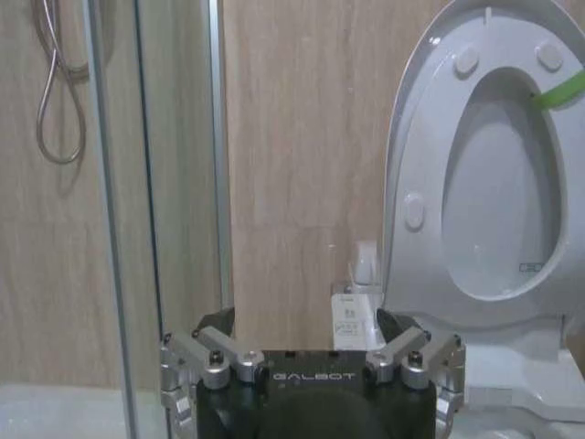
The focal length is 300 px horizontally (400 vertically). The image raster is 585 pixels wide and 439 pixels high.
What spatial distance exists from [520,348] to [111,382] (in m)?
1.175

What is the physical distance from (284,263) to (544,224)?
25.90 inches

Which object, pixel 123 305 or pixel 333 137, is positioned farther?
pixel 333 137

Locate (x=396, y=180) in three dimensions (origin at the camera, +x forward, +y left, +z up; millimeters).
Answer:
(547, -186, 58)

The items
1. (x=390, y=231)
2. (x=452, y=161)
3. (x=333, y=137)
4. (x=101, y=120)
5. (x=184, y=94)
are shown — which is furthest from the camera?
(x=333, y=137)

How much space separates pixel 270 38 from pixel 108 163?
57.3 centimetres

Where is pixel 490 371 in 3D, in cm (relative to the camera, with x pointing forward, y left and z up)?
(54.7, -36.4, -20.8)

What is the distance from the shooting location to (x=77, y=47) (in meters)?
0.884

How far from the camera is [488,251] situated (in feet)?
2.017

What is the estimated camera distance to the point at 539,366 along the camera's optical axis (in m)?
0.541

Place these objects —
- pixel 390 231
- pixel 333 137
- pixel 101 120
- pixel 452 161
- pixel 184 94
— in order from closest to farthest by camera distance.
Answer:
pixel 101 120 → pixel 390 231 → pixel 452 161 → pixel 184 94 → pixel 333 137

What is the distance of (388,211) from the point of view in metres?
0.556

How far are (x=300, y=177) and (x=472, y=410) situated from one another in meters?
0.618

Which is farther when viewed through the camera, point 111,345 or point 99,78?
point 111,345

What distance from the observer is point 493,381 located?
53.4cm

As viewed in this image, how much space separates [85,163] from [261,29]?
2.075ft

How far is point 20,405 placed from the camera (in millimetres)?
986

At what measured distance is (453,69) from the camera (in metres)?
0.529

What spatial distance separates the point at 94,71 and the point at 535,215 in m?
0.836

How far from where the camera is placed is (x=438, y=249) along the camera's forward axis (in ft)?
1.750

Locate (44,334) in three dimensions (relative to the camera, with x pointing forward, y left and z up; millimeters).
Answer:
(1002, 853, -285)

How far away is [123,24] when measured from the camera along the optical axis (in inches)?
19.57

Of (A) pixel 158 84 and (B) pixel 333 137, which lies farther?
(B) pixel 333 137
